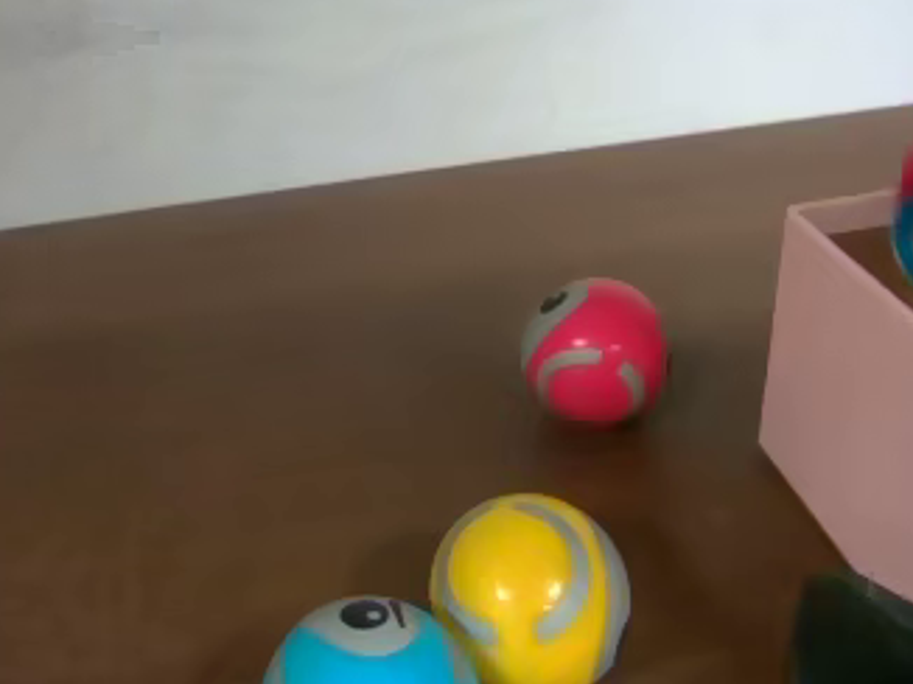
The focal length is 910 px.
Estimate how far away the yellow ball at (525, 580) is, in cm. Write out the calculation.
True size ≈ 5.6 cm
Opposite edges: (478, 509), (592, 683)
Size in the image = √((592 − 478)² + (683 − 509)²) = 208 px
Depth = focal length × true size ÷ size in the image = 910 × 5.6 ÷ 208 = 24.5 cm
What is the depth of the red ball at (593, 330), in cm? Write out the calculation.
True size ≈ 5.6 cm
Opposite edges: (593, 278), (593, 421)
Size in the image = 421 − 278 = 143 px
Depth = focal length × true size ÷ size in the image = 910 × 5.6 ÷ 143 = 35.6 cm
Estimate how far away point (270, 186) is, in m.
0.622
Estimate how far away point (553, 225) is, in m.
0.532
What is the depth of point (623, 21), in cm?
58.2
